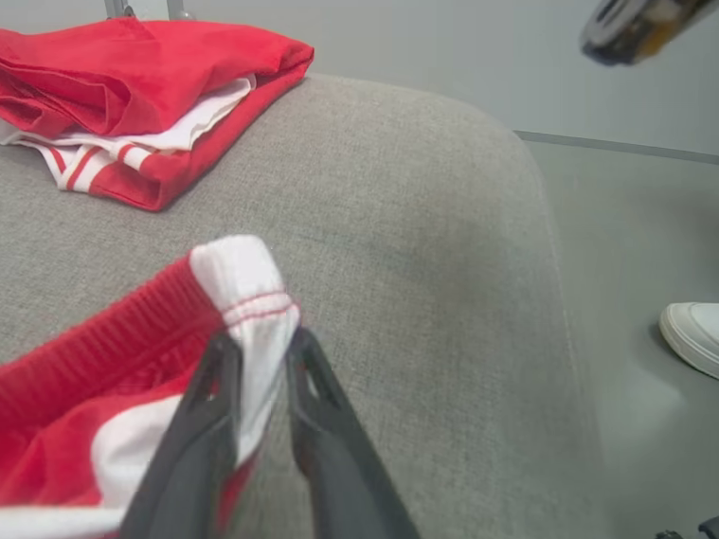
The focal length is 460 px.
[request] Which has the lower depth value, point (348,214) or point (372,301)?
[reply] point (372,301)
[request] Camera distance of point (116,254)? Use inches. No need to be exact.
[reply] about 7 inches
[request] What distance separates point (475,135) from the camera? Use inches. No need to be exact.
[reply] about 12 inches
[request] What depth does the camera see point (298,249) at? Use inches. No need to be exact.
[reply] about 8 inches
[request] Distance, point (372,301) to point (348,214)? Use inches. No need to be exact.
[reply] about 2 inches
